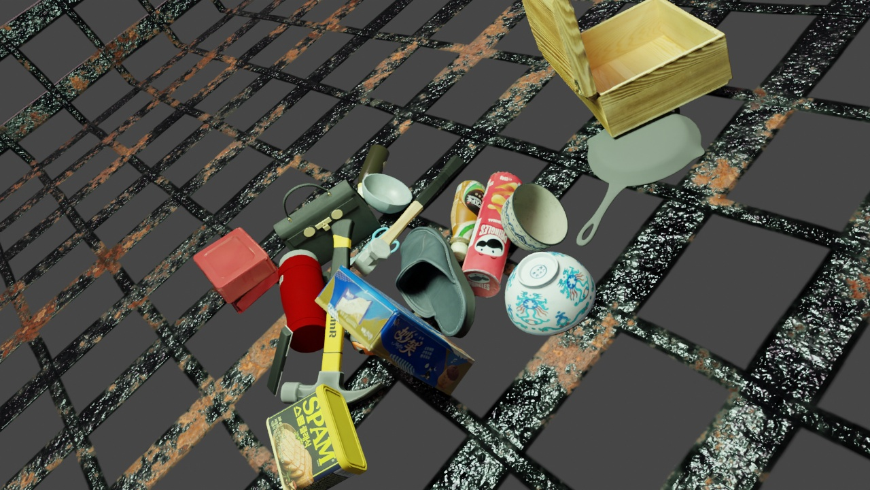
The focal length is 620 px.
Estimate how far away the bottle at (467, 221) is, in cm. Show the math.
Edge pixels: (479, 182), (457, 260)
Real size parallel to the image plane ≈ 14.9 cm
Size in pixels = √((479 − 457)² + (260 − 182)²) = 81 px
Distance = focal length × real size / size in pixels = 620 × 14.9 / 81 = 114.0 cm
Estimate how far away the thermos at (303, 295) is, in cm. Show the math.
Edge pixels: (300, 249), (305, 353)
Real size parallel to the image plane ≈ 19.4 cm
Size in pixels = √((305 − 300)² + (353 − 249)²) = 104 px
Distance = focal length × real size / size in pixels = 620 × 19.4 / 104 = 115.7 cm
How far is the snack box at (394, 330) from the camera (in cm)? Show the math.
Edge pixels: (325, 286), (461, 380)
Real size parallel to the image plane ≈ 24.5 cm
Size in pixels = √((461 − 325)² + (380 − 286)²) = 165 px
Distance = focal length × real size / size in pixels = 620 × 24.5 / 165 = 92.1 cm
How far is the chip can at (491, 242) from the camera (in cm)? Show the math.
Edge pixels: (505, 172), (476, 296)
Real size parallel to the image plane ≈ 22.2 cm
Size in pixels = √((505 − 476)² + (296 − 172)²) = 127 px
Distance = focal length × real size / size in pixels = 620 × 22.2 / 127 = 108.4 cm
